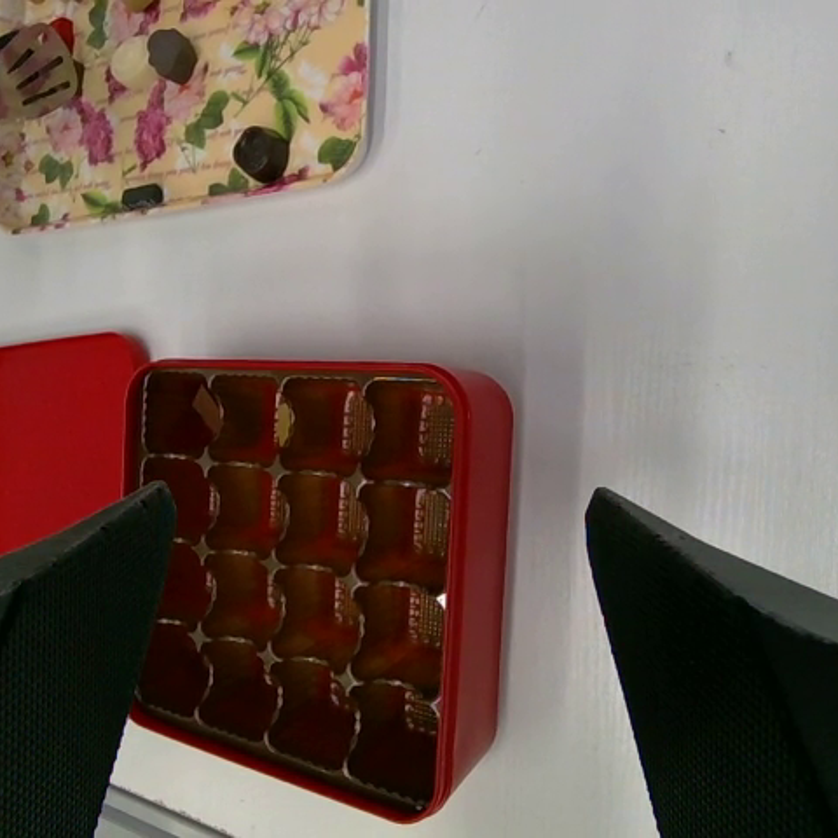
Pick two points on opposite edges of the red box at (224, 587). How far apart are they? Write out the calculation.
Actual span ≈ 18.2 cm
Edges: (209, 752), (246, 363)
Apparent span = √((246 − 209)² + (752 − 363)²) = 391 px
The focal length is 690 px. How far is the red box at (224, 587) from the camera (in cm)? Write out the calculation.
Depth = focal length × actual span / apparent span = 690 × 18.2 / 391 = 32.1 cm
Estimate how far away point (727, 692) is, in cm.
8.7
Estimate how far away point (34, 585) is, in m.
0.092
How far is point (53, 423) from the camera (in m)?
0.458
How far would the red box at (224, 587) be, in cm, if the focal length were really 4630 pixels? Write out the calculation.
Depth = focal length × actual span / apparent span = 4630 × 18.2 / 391 = 215.5 cm
